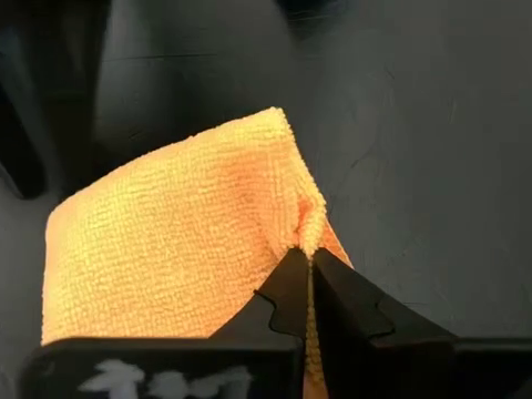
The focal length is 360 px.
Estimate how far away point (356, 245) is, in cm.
13.6
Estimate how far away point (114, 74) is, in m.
0.186
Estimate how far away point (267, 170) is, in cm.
11.1
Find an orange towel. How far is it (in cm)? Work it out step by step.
Pixel: (171, 238)
Edges: (43, 308), (313, 180)
Apparent span = √((313 - 43)² + (308 - 180)²) = 299 px
True span ≈ 9.3 cm
Depth = focal length × true span / apparent span = 360 × 9.3 / 299 = 11.2 cm
